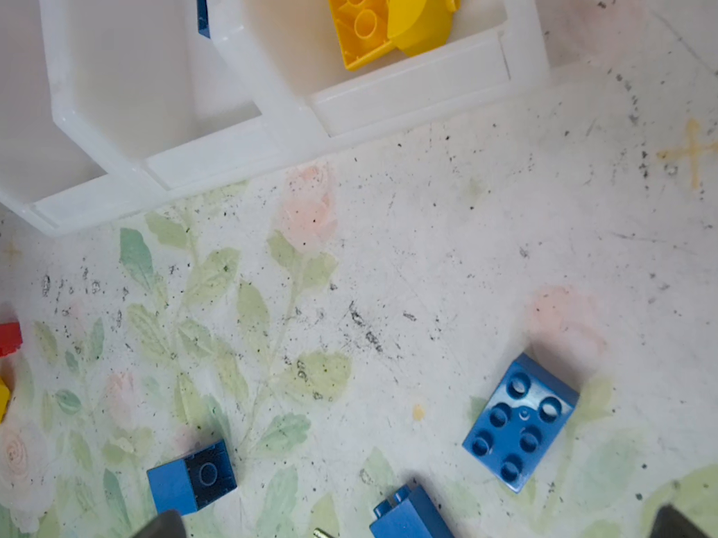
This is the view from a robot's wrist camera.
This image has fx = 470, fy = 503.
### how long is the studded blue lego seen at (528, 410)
Approximately 5.0 cm.

